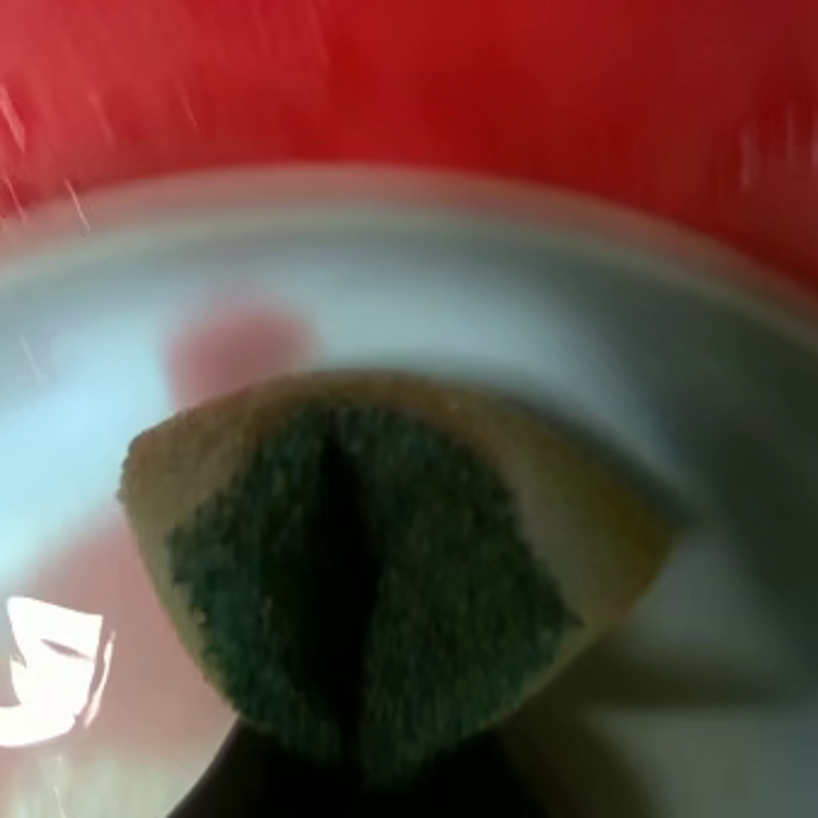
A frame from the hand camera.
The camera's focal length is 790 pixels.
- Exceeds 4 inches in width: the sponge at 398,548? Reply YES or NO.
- NO
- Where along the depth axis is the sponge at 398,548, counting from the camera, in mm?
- 81 millimeters from the camera.
